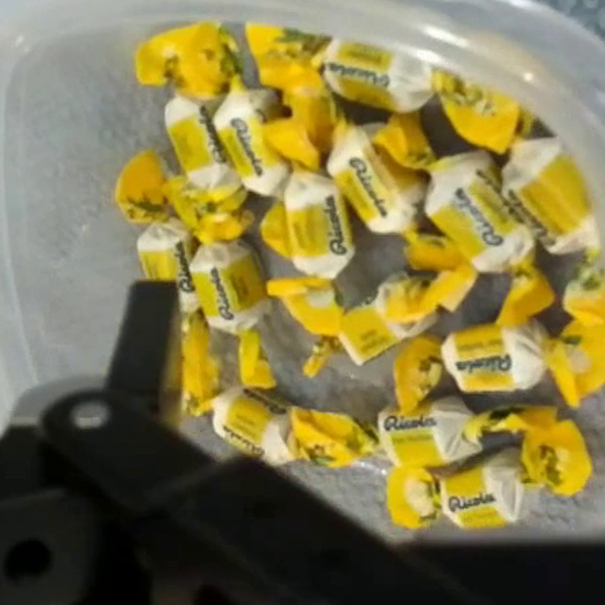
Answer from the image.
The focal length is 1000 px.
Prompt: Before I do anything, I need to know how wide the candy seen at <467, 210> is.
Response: 0.6 inches

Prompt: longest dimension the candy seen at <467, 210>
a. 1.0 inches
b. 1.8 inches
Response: a

